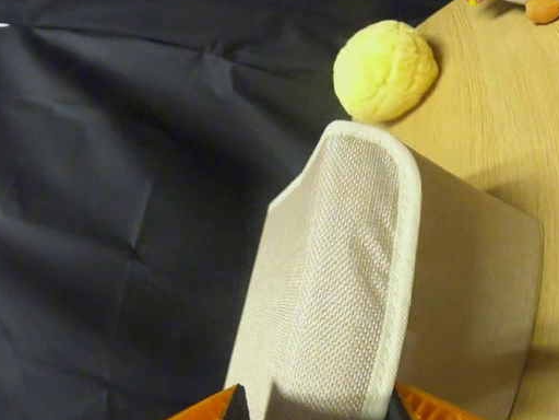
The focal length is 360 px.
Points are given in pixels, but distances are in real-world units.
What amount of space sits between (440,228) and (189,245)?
717 mm

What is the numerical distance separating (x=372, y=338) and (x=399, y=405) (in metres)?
0.031

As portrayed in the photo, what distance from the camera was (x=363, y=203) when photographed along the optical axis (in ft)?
0.453

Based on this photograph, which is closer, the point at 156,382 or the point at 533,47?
the point at 533,47

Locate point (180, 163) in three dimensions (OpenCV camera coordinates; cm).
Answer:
(-24.6, -13.5, 86.4)

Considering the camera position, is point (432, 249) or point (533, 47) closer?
point (432, 249)

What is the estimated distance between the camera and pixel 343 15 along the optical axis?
27.45 inches

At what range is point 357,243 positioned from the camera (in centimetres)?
13.3

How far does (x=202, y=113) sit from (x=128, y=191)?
289 millimetres

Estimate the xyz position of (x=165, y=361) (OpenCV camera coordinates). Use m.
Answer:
(-0.276, 0.396, 0.739)

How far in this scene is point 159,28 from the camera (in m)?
0.786

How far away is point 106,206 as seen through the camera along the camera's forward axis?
0.795 meters

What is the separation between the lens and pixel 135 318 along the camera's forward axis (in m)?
0.746

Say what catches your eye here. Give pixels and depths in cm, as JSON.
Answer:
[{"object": "round yellow plush bun", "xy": [385, 69], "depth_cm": 41.6}, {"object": "beige fabric storage box", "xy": [483, 293], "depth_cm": 18.7}]

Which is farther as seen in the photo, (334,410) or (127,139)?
(127,139)

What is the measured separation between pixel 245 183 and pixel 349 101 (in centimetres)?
47.4

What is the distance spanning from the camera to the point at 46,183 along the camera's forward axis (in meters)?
0.770

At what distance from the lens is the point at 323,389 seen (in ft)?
0.378
